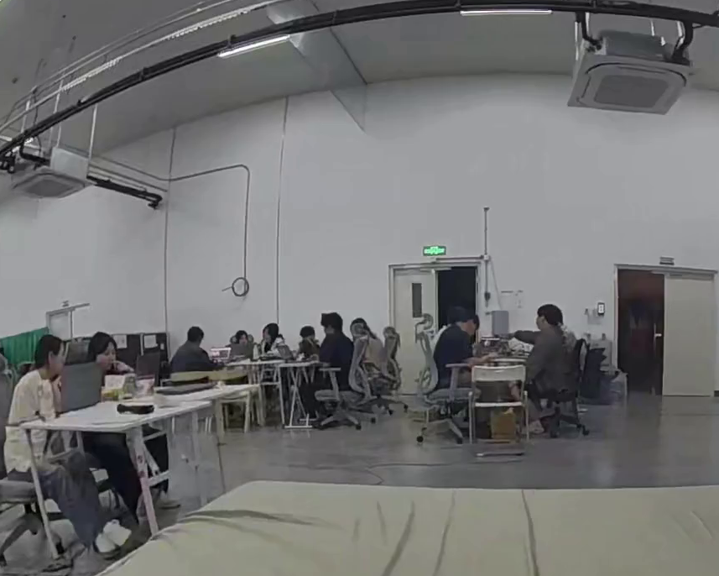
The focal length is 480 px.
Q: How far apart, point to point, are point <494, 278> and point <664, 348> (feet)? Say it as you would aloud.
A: Ten feet.
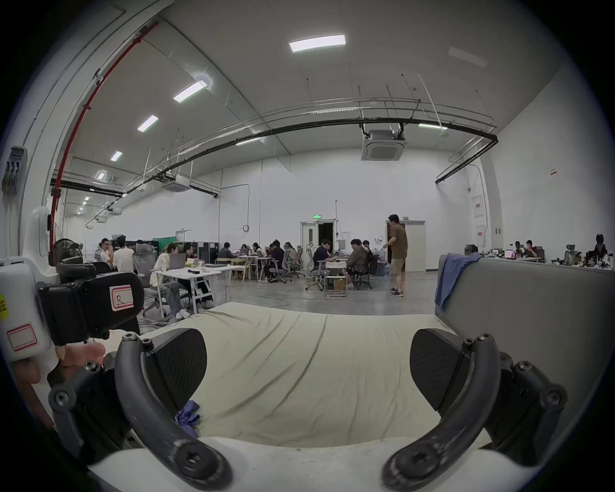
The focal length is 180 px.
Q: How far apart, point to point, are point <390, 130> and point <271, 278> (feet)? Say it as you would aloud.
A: Seventeen feet.
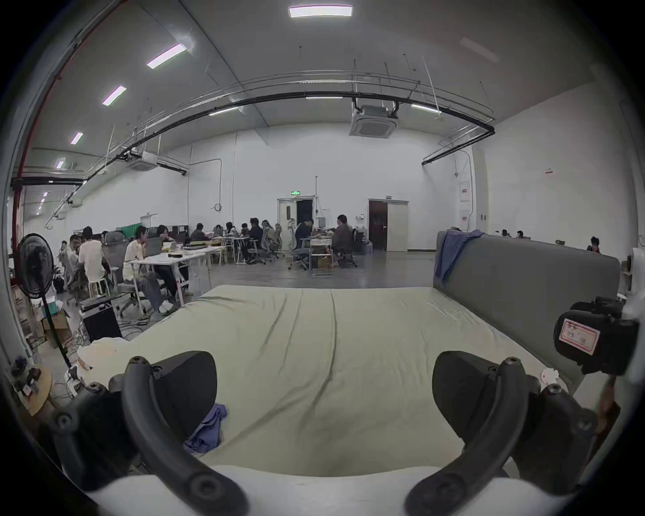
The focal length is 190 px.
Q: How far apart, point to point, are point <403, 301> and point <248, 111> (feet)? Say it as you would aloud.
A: Twenty-three feet.
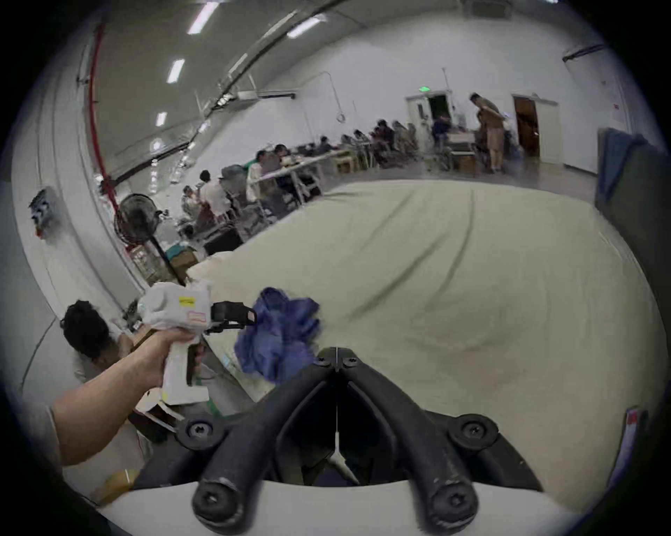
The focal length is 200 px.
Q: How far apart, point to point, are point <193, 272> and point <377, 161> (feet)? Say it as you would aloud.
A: Sixteen feet.
